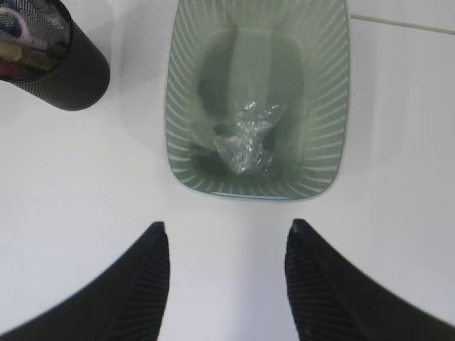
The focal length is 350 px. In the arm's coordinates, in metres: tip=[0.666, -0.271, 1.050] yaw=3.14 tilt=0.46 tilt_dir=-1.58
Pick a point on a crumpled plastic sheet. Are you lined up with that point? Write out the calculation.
Crumpled plastic sheet: pixel (247, 138)
Where the gripper would land: (221, 195)
Offset right in the image ≈ 0.027 m
Offset up in the image ≈ 0.053 m
Image right, in the arm's axes = (cos(yaw), sin(yaw)) = (cos(3.14), sin(3.14)) = (-1.000, 0.002)
Image up, in the arm's axes = (-sin(yaw), cos(yaw)) = (-0.002, -1.000)
Move = offset right × image right + offset up × image up = 0.027 × (-1.000, 0.002) + 0.053 × (-0.002, -1.000) = (-0.027, -0.053) m
New position = tip + move = (0.666, -0.271) + (-0.027, -0.053) = (0.639, -0.324) m
Length of the move = √((-0.027)² + (-0.053)²) = 0.059 m
Lined up (within 0.02 m)? 0.059 ≥ 0.02, so no
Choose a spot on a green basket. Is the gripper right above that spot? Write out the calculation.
Green basket: pixel (185, 114)
Where the gripper would land: (221, 195)
Offset right in the image ≈ -0.035 m
Offset up in the image ≈ 0.080 m
Image right, in the arm's axes = (cos(yaw), sin(yaw)) = (cos(3.14), sin(3.14)) = (-1.000, 0.002)
Image up, in the arm's axes = (-sin(yaw), cos(yaw)) = (-0.002, -1.000)
Move = offset right × image right + offset up × image up = -0.035 × (-1.000, 0.002) + 0.080 × (-0.002, -1.000) = (0.035, -0.080) m
New position = tip + move = (0.666, -0.271) + (0.035, -0.080) = (0.701, -0.351) m
Length of the move = √(0.035² + (-0.080)²) = 0.087 m
Lined up (within 0.02 m)? 0.087 ≥ 0.02, so no
